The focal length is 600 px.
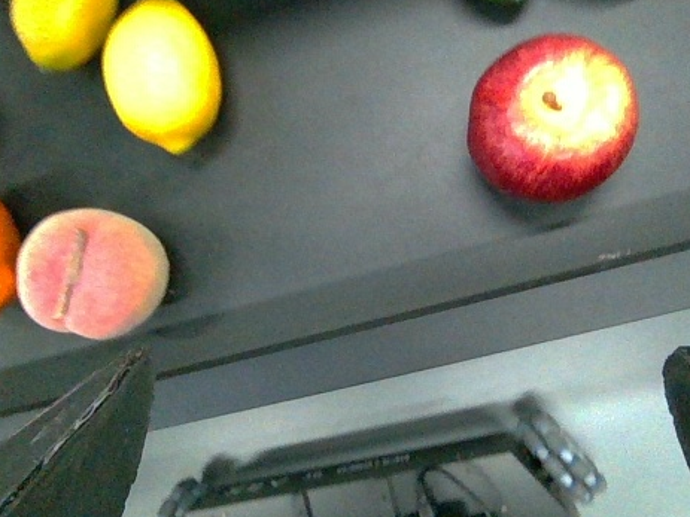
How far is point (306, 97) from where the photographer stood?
373 mm

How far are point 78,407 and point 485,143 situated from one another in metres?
0.249

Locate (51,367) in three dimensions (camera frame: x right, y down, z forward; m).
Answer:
(-0.198, 0.073, 0.406)

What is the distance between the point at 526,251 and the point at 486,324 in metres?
0.065

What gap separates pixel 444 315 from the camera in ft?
0.986

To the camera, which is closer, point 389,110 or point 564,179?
point 564,179

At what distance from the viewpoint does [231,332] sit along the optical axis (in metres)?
0.378

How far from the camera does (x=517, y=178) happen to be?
0.290 meters

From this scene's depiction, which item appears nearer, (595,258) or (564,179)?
(564,179)

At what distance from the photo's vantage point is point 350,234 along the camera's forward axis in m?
0.362

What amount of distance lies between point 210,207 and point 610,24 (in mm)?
265

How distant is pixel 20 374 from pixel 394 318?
0.874ft

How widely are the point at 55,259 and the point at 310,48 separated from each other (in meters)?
0.197

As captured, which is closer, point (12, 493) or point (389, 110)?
point (12, 493)

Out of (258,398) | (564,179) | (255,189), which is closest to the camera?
(564,179)

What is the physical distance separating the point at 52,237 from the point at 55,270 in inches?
0.78

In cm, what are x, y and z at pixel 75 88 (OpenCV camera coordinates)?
(-18.7, -11.8, 40.9)

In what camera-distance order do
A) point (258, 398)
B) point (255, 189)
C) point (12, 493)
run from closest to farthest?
point (12, 493) → point (258, 398) → point (255, 189)

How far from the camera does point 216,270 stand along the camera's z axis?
1.249ft

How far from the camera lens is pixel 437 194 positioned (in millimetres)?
352

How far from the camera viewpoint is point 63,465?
2.93 inches

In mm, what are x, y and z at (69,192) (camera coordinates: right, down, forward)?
(-188, -45, 406)

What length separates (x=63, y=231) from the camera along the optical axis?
330 millimetres
